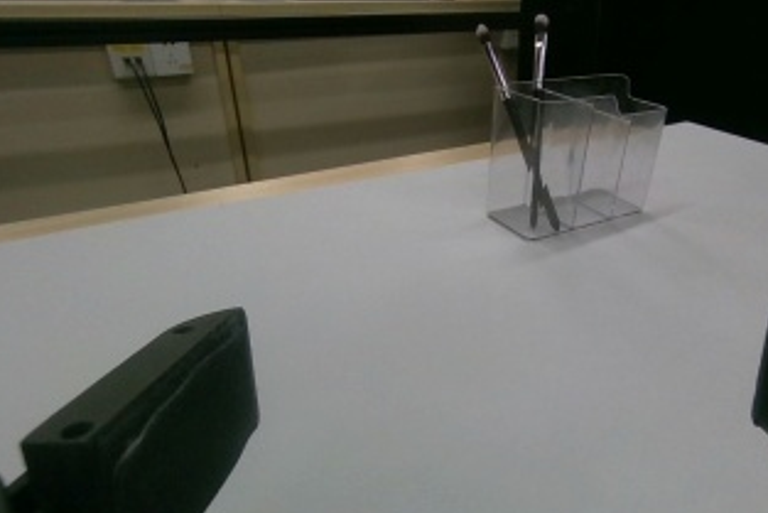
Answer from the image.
The holder has a width of 0.13 meters.
